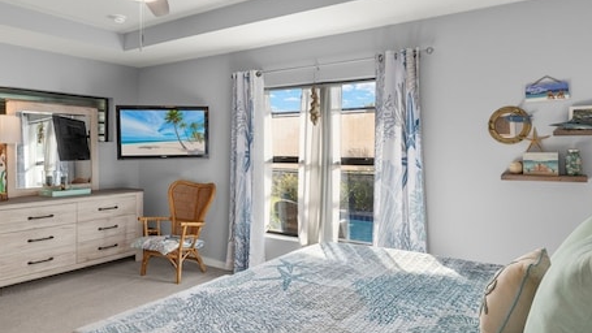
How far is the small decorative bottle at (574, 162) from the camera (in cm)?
295.5
